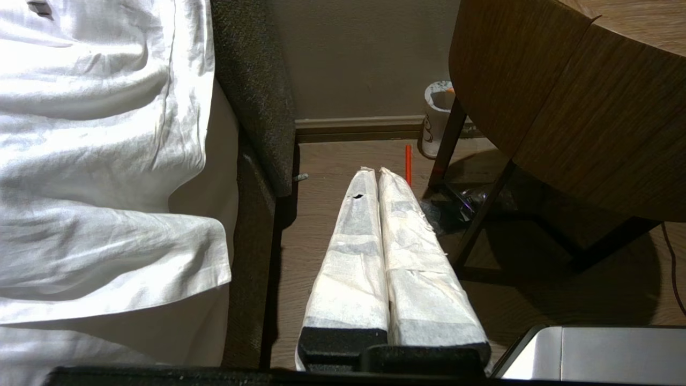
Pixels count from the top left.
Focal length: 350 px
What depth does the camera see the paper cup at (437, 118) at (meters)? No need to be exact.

0.80 m.

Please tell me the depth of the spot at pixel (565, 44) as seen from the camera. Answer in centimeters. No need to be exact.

26 cm.

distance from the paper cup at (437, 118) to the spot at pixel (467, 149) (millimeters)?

222 mm.

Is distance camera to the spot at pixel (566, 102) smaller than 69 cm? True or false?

True.

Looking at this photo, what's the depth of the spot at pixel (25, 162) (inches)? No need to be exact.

7 in.

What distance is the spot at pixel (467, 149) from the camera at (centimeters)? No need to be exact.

97 cm.

